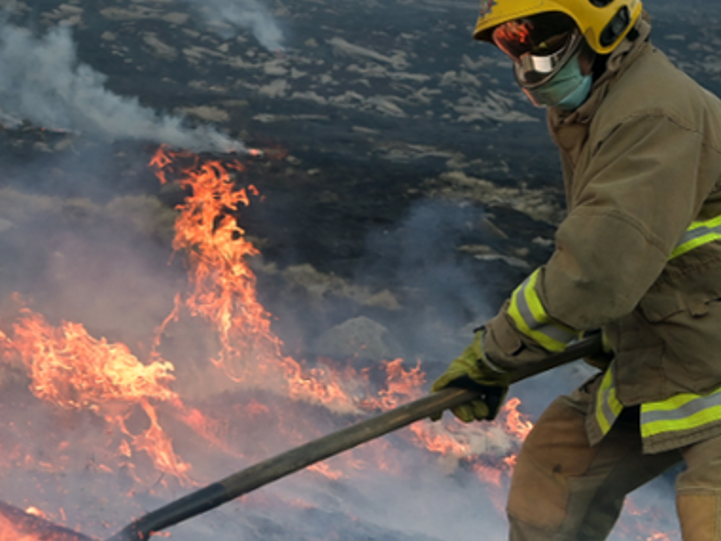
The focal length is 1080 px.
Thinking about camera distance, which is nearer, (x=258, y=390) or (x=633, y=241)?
(x=633, y=241)

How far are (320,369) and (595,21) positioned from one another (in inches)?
179

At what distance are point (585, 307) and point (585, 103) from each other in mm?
697

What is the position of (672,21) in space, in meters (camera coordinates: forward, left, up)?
(47.64, -12.96, 10.45)

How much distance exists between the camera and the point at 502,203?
55.7 feet

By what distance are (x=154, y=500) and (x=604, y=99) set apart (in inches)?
116

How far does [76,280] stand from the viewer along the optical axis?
868cm

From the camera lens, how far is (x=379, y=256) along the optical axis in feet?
40.6

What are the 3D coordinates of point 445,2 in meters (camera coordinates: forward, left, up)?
(44.77, -3.33, 10.83)

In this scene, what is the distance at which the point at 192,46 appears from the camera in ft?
103

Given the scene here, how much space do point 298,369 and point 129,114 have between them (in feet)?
45.7

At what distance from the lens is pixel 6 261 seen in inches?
372

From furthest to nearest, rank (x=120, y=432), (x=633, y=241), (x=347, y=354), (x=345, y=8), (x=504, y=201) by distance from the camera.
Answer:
(x=345, y=8) → (x=504, y=201) → (x=347, y=354) → (x=120, y=432) → (x=633, y=241)

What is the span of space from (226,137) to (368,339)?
38.7ft

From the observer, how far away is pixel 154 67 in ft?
93.4

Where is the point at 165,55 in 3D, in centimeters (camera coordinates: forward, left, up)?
(2979, 544, 597)

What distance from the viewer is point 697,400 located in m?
3.22

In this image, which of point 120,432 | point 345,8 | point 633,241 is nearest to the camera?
point 633,241

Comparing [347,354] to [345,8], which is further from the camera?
[345,8]

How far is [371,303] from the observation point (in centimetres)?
1043

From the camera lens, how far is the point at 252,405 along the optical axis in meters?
6.42

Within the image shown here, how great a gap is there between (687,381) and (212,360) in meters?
4.36

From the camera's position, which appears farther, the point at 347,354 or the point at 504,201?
the point at 504,201
